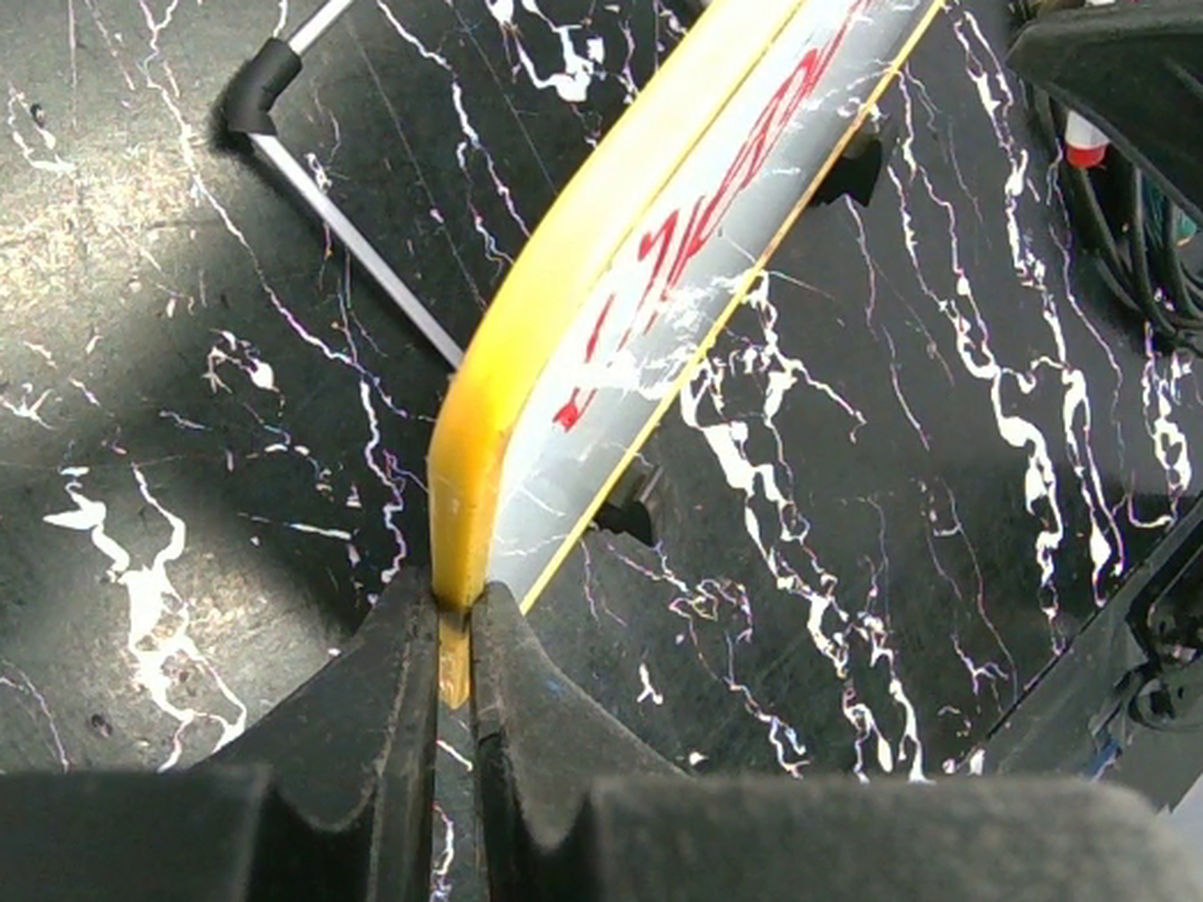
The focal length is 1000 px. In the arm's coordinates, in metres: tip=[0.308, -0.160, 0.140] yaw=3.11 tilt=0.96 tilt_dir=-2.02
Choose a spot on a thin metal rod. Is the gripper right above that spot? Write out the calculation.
Thin metal rod: pixel (272, 150)
Where the gripper would land: (217, 528)
Error right in the image ≈ 0.013 m
Error up in the image ≈ 0.097 m
Image right, in the arm's axes = (cos(yaw), sin(yaw)) = (cos(3.11), sin(3.11)) = (-1.000, 0.032)
Image up, in the arm's axes = (-sin(yaw), cos(yaw)) = (-0.032, -1.000)
Move = error right · image right + error up · image up = 0.013 · (-1.000, 0.032) + 0.097 · (-0.032, -1.000) = (-0.016, -0.097) m
Target = tip + move = (0.308, -0.160) + (-0.016, -0.097) = (0.292, -0.257) m
Distance to move = √((-0.016)² + (-0.097)²) = 0.098 m
Lined up (within 0.02 m)? 0.098 ≥ 0.02, so no
